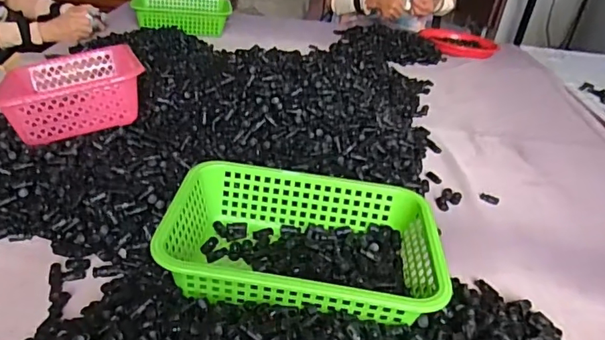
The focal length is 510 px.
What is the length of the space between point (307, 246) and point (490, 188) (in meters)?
0.396

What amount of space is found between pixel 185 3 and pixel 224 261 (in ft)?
4.097

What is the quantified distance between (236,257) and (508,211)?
1.442 feet

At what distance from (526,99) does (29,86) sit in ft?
3.980

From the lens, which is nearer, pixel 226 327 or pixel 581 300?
pixel 226 327

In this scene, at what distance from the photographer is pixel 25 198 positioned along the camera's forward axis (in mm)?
616

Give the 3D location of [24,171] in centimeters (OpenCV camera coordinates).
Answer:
(-37.1, 0.1, 64.4)

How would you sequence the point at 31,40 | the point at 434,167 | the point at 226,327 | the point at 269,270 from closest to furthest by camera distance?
the point at 226,327 < the point at 269,270 < the point at 434,167 < the point at 31,40

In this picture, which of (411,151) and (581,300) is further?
(411,151)

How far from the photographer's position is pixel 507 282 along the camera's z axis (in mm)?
659

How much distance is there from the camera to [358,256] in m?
0.605

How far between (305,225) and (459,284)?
0.660ft

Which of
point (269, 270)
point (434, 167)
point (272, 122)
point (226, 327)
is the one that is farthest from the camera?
point (434, 167)

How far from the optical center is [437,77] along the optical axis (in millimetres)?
1490

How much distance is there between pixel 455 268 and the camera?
67.5cm

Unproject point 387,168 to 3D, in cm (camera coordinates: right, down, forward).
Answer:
(13.1, -0.1, 81.6)

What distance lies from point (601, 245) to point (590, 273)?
0.308 ft

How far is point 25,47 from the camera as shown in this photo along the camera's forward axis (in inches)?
52.23

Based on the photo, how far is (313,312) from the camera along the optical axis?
497 millimetres

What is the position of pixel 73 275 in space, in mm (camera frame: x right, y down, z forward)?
(-259, 119, 545)

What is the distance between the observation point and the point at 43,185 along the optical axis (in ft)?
2.067

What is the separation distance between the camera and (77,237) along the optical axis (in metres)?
0.591

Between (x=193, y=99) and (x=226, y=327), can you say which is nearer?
(x=226, y=327)
